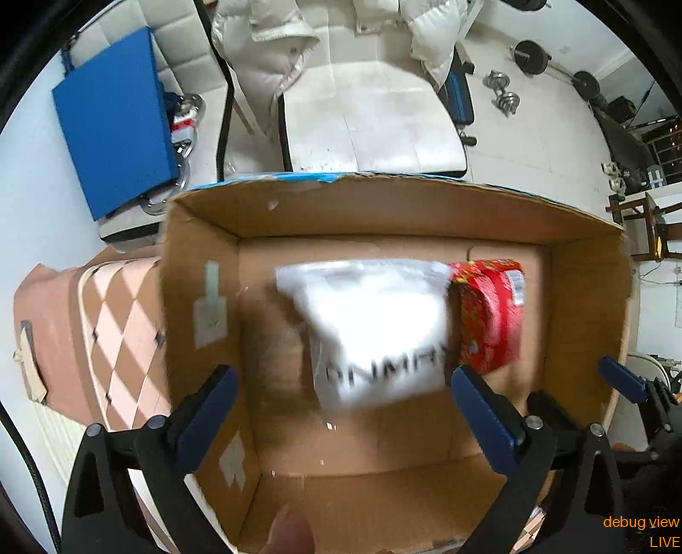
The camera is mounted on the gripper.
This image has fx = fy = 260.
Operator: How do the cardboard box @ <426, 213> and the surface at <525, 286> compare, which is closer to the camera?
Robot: the cardboard box @ <426, 213>
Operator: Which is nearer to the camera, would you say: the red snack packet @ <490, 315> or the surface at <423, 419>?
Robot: the red snack packet @ <490, 315>
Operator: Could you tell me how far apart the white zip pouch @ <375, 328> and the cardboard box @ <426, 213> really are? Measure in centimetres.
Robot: 7.6 centimetres
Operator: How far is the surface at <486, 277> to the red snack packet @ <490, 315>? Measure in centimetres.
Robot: 3.0 centimetres
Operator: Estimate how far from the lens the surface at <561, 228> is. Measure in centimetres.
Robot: 15.0 centimetres
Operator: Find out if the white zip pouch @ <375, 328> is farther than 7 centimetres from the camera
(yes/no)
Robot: yes
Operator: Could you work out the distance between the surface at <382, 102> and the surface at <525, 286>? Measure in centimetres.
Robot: 54.5 centimetres
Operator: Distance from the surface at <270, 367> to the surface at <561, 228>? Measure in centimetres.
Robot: 26.5 centimetres
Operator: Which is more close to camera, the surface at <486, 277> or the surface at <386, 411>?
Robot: the surface at <486, 277>
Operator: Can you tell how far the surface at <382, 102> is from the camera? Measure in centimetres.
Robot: 51.3 centimetres
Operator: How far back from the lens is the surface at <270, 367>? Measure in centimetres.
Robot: 20.7 centimetres
